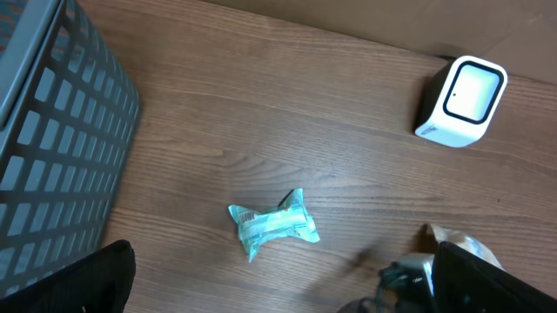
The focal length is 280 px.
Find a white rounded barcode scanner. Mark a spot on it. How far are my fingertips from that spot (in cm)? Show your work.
Where the fingertips would meet: at (277, 257), depth ≈ 9.5 cm
White rounded barcode scanner: at (466, 86), depth ≈ 42.2 cm
Forward = object depth - fingertip depth = 42.2 - 9.5 = 32.7 cm
Right of the fingertips ≈ 28.2 cm
Down from the fingertips ≈ -14.1 cm
Distance = √(forward² + right² + down²) = √(32.7² + 28.2² + (-14.1)²) = 45.4 cm
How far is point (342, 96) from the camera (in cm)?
49.1
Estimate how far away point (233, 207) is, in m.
0.437
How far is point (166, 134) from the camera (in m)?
0.458
